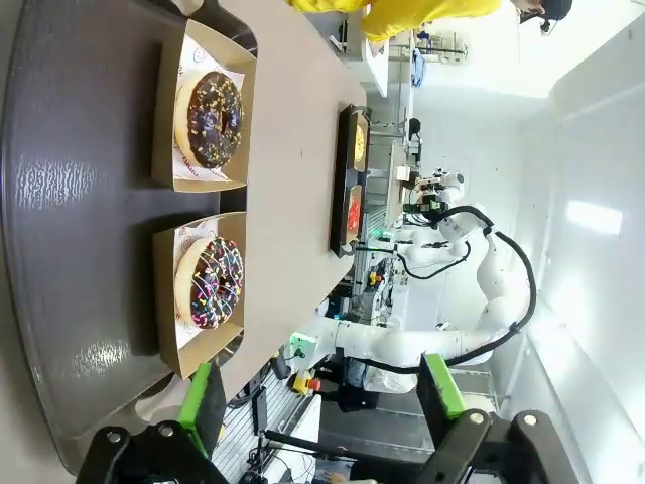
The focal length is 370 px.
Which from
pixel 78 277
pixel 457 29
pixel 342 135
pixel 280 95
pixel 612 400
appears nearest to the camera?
pixel 78 277

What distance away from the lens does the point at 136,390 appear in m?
0.291

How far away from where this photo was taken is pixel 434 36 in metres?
4.032

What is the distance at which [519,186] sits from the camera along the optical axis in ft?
14.092

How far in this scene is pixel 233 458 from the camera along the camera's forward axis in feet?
2.637

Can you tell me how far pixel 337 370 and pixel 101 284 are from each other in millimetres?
3324

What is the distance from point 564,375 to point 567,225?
1437 millimetres

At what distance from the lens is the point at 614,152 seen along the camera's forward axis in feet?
6.976

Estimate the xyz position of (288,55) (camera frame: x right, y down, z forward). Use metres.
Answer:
(-0.053, -0.301, 0.520)

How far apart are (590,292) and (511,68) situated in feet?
9.755

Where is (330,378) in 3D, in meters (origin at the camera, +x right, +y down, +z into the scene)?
(0.075, 1.286, 3.421)

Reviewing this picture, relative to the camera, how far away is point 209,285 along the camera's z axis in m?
0.335

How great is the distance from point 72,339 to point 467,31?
502.8 cm

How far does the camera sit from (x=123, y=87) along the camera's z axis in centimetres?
23.7

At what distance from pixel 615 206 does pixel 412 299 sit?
1.800m

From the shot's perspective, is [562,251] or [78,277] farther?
[562,251]

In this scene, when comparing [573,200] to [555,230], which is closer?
[573,200]

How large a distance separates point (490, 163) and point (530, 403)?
9.795 ft

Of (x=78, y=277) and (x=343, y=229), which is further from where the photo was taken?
(x=343, y=229)

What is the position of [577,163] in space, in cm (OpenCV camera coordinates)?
(245.0, -79.8, 283.8)

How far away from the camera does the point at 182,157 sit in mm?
300

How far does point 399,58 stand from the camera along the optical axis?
11.942 feet

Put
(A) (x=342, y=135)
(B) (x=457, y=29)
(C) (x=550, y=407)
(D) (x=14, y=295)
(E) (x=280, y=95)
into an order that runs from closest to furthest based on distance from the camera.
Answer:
(D) (x=14, y=295)
(E) (x=280, y=95)
(A) (x=342, y=135)
(C) (x=550, y=407)
(B) (x=457, y=29)
